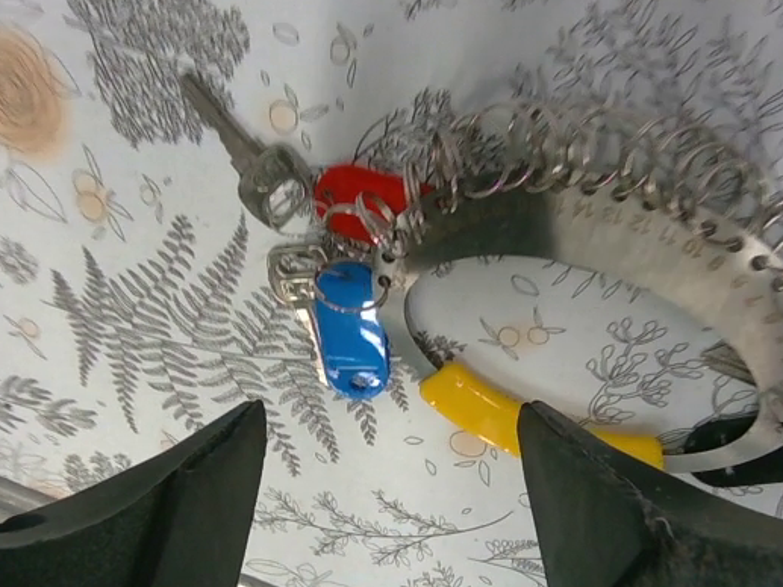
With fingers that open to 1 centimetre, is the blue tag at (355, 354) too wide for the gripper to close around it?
yes
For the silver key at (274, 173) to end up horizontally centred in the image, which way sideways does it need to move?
right
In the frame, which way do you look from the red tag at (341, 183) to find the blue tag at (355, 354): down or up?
down
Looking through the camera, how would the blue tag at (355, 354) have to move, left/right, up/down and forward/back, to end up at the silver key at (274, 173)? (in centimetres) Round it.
left by 2 centimetres, up by 6 centimetres, back by 1 centimetre
